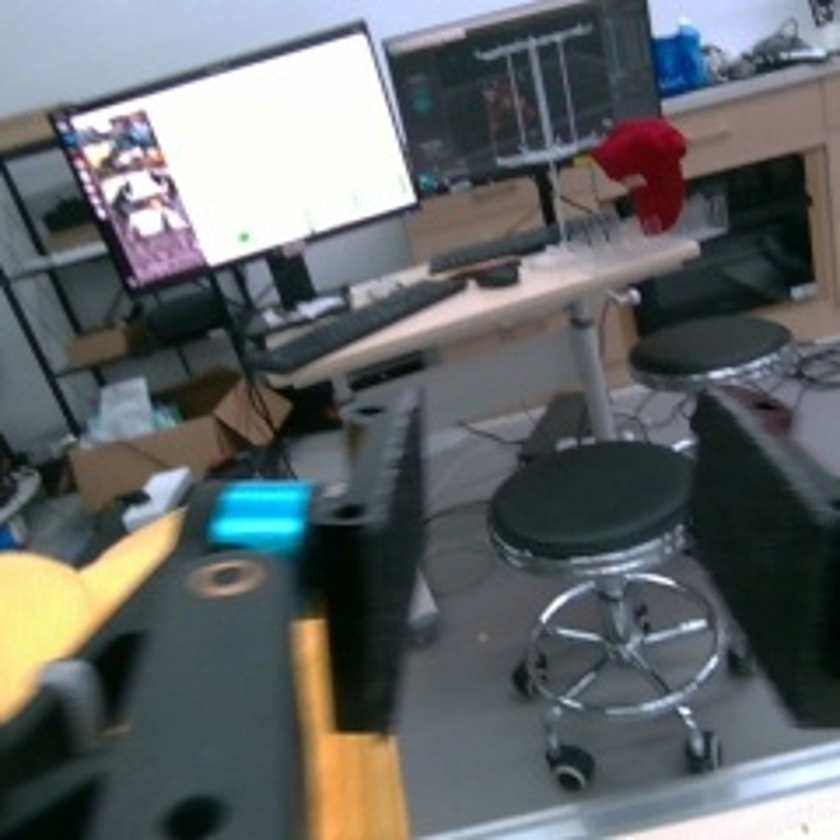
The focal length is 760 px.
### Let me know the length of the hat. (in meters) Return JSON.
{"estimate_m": 0.19}

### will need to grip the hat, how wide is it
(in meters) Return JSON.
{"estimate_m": 0.11}

